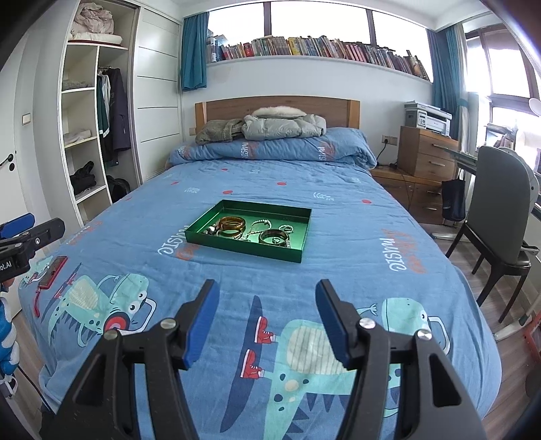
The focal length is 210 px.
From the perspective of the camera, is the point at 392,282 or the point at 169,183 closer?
the point at 392,282

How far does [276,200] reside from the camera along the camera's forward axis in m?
0.763

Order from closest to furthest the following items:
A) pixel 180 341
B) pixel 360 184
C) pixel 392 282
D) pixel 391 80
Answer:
pixel 180 341 → pixel 392 282 → pixel 360 184 → pixel 391 80

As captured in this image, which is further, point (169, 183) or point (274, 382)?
point (169, 183)

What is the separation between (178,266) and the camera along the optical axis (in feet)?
1.426

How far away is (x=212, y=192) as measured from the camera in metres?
0.845

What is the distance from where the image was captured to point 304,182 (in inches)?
37.87

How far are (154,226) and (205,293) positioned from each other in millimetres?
608

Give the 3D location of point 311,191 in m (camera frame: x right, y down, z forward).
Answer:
(0.185, -0.154, 0.854)

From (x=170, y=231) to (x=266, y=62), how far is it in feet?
5.978

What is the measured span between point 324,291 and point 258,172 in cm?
106.0

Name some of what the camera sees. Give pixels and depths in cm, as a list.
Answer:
- blue quilt (338, 210): 68.6 cm

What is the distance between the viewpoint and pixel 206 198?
0.786 metres

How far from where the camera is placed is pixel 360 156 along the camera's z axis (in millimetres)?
1326

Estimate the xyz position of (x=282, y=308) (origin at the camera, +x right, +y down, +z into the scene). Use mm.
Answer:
(25, 139, 337)

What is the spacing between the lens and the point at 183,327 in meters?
0.072

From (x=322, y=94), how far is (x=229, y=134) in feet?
3.151

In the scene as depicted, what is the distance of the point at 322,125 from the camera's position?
138.4cm
